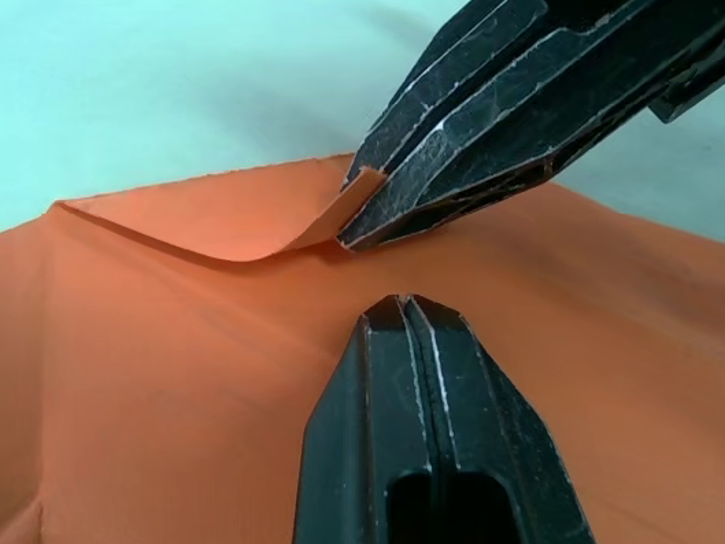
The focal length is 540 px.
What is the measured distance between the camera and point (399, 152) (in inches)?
3.86

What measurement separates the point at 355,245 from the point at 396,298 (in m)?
0.02

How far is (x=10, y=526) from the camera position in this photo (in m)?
0.07

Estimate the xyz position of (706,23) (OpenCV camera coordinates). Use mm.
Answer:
(50, -36, 77)

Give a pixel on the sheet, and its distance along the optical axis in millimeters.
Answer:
[322,218], 104 millimeters

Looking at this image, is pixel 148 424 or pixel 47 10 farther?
pixel 47 10

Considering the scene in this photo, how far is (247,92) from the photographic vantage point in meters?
0.15

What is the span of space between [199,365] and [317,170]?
0.06 metres

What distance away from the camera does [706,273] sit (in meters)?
0.12

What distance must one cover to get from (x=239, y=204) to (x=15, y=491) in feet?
0.21

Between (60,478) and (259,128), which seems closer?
(60,478)

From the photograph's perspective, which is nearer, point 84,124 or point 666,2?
point 666,2

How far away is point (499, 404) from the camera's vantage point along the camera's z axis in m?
0.07

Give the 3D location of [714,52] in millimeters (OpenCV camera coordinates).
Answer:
(55, -34, 83)

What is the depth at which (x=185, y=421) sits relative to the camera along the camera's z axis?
0.09m

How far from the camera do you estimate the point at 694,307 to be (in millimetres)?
113

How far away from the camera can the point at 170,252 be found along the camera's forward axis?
0.349 ft
